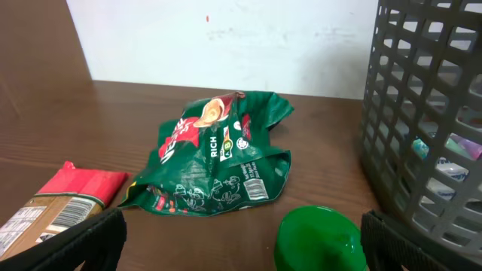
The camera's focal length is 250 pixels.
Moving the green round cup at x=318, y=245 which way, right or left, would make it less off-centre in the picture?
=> left
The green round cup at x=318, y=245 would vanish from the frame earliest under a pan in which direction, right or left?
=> left
